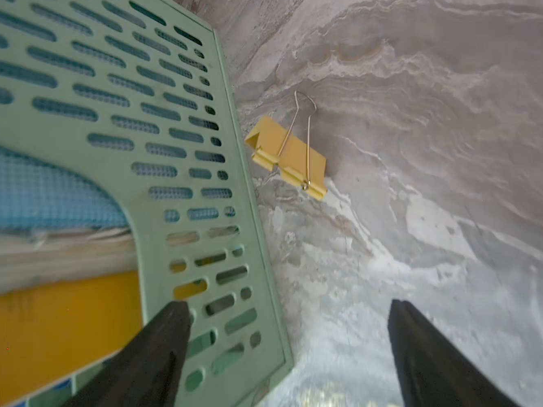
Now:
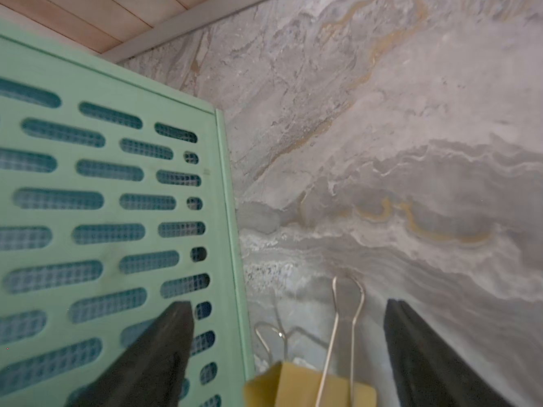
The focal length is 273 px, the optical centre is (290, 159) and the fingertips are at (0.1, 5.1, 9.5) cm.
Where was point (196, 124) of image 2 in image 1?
[200, 34]
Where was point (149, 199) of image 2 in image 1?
[176, 68]
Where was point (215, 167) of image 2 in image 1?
[216, 63]
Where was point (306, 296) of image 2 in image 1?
[283, 124]
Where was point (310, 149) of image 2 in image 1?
[280, 35]
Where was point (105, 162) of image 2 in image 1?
[147, 37]
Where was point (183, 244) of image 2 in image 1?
[199, 101]
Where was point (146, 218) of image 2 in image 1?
[175, 77]
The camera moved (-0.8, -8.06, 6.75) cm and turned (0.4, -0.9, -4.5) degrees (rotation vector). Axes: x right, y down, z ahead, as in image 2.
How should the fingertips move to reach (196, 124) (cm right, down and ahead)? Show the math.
In image 1: (200, 34)
Lens distortion: small, but non-square pixels can throw off triangulation
Depth by eye: about 15.8 cm
Right of the camera = (x - centre x) * depth / focal length = (196 - 290) * 15.8 / 273 = -5.4 cm
Down from the camera = (y - centre y) * depth / focal length = (124 - 159) * 15.8 / 273 = -2.0 cm
From the fingertips = (right, down, depth) - fingertips = (-5.4, -2.0, 15.8) - (0.1, 5.1, 9.5) = (-5.5, -7.1, 6.3) cm
Would closing now pinch that exact spot? no
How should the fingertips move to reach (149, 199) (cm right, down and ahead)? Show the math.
In image 1: (176, 68)
Lens distortion: small, but non-square pixels can throw off triangulation
Depth by eye: about 12.3 cm
Right of the camera = (x - centre x) * depth / focal length = (149 - 290) * 12.3 / 273 = -6.4 cm
Down from the camera = (y - centre y) * depth / focal length = (199 - 159) * 12.3 / 273 = 1.8 cm
From the fingertips = (right, down, depth) - fingertips = (-6.4, 1.8, 12.3) - (0.1, 5.1, 9.5) = (-6.5, -3.3, 2.8) cm
Would closing now pinch that exact spot? no
